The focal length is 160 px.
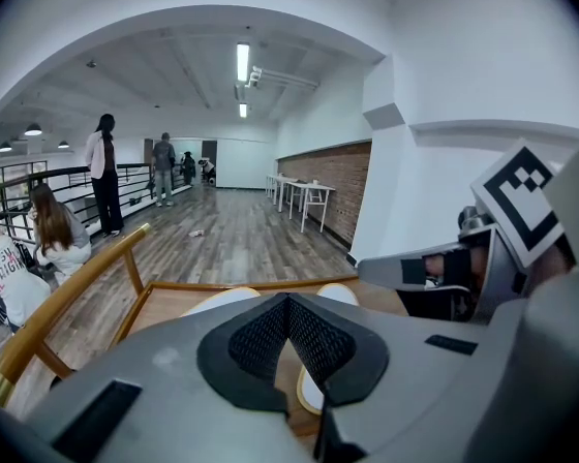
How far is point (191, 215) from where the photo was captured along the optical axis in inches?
103.99

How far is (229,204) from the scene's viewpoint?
3.699m

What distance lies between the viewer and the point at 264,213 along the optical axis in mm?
3266

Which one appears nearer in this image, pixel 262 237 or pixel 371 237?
pixel 371 237

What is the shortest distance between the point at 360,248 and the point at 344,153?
4.552 ft

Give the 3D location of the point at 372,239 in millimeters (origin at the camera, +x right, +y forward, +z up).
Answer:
(821, 1457, -85)

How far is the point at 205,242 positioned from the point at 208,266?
1.737 feet

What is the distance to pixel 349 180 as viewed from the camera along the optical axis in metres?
2.020

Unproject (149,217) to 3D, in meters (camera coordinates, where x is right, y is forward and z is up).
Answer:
(-2.539, 2.261, 0.208)

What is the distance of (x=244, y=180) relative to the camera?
554.3cm

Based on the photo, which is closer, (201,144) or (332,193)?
(332,193)

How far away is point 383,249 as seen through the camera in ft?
4.445

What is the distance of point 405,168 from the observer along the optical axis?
43.06 inches

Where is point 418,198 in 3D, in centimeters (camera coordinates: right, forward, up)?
(112.3, 113.2, 26.3)

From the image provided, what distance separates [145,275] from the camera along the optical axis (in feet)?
3.591

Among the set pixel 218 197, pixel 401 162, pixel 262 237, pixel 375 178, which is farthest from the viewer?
pixel 218 197

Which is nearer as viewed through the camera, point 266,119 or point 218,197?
point 218,197

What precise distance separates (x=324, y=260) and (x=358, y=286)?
4.585 feet

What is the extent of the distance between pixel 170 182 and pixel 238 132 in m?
3.259

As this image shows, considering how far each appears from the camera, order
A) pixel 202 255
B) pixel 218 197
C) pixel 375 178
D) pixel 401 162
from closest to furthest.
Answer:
pixel 401 162 < pixel 375 178 < pixel 202 255 < pixel 218 197

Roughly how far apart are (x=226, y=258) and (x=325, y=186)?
1.945 m

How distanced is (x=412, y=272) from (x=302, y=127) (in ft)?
12.723

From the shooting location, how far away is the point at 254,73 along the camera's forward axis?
200.0 cm
